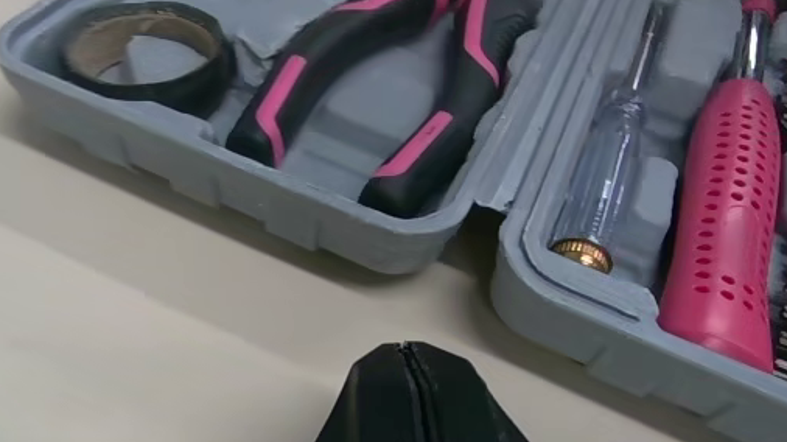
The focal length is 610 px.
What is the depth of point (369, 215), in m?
0.12
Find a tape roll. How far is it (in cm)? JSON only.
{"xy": [151, 84], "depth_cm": 14.2}
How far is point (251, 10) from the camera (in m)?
0.17
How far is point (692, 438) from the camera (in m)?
0.12
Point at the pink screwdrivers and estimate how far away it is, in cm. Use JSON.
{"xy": [724, 196], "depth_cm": 13.8}
